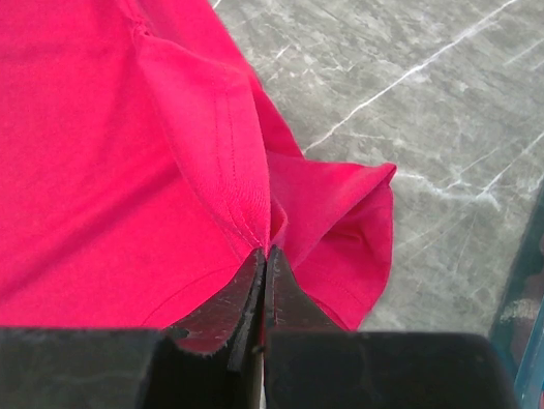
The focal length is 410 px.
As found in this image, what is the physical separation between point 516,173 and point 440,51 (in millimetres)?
124

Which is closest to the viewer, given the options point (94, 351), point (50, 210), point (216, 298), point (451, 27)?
point (94, 351)

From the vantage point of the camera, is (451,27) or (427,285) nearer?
(427,285)

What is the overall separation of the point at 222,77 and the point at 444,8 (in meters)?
0.24

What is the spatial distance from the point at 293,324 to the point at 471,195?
1.000 ft

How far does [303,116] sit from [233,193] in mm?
167

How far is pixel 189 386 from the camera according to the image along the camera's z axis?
0.04m

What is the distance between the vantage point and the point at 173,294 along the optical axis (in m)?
0.29

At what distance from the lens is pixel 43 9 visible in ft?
1.01

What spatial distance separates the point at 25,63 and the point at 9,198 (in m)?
0.10

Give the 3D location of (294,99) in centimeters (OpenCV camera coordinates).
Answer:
(1.8, -8.4, 32.7)

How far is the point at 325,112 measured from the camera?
32.9 centimetres

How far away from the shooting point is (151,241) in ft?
0.98

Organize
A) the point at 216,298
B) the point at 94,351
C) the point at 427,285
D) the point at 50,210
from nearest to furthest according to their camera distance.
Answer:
the point at 94,351, the point at 216,298, the point at 50,210, the point at 427,285

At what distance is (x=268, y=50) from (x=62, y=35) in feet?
0.51

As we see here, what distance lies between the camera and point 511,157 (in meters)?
0.34

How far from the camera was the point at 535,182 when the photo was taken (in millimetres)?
345

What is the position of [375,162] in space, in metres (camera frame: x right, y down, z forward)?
(0.085, -0.034, 0.330)

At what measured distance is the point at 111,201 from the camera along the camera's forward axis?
0.975 ft

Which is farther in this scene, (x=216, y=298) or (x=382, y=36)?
(x=382, y=36)

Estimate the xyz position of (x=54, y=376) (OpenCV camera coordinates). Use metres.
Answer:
(-0.017, 0.014, 0.032)

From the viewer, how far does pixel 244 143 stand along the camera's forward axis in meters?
0.20

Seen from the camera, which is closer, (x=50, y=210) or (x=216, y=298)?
(x=216, y=298)
